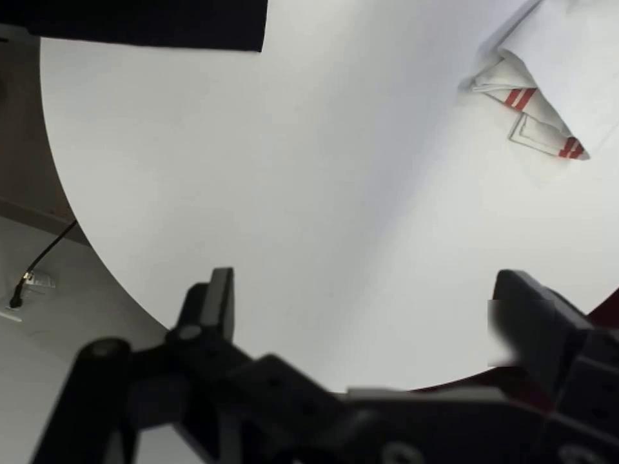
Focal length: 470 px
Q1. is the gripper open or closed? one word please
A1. open

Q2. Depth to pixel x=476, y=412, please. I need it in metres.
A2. Around 0.097 m

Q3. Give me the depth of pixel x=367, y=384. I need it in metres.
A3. Around 0.778 m

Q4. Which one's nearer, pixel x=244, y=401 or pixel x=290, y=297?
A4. Pixel x=244, y=401

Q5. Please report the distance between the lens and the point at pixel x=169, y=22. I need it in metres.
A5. Around 0.585 m

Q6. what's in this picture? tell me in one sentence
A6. a view past a black gripper onto a rounded white tabletop, with a folded white cloth with red stripes at the upper right and a black item at the upper left.

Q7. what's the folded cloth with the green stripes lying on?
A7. the stripes are red, and it's on a white table

